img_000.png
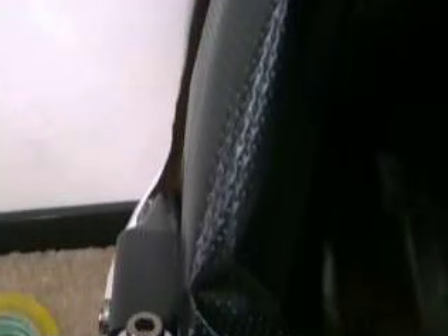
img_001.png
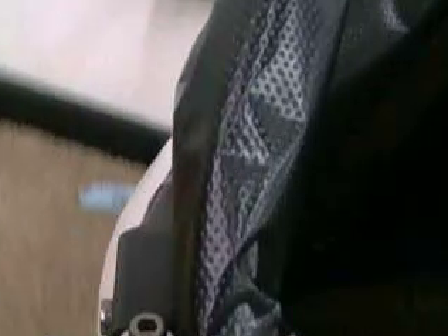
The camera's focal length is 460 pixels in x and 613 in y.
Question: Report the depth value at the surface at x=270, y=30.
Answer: 8.6 centimetres

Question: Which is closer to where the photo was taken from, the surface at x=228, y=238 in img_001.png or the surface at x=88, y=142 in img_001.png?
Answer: The surface at x=228, y=238 in img_001.png

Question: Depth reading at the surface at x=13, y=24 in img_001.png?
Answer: 43.9 centimetres

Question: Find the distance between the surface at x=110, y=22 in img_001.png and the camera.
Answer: 46.2 centimetres

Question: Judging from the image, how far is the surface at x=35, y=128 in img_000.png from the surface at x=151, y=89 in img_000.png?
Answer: 12.2 centimetres

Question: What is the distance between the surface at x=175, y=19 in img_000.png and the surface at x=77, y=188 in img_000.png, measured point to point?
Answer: 18.6 centimetres

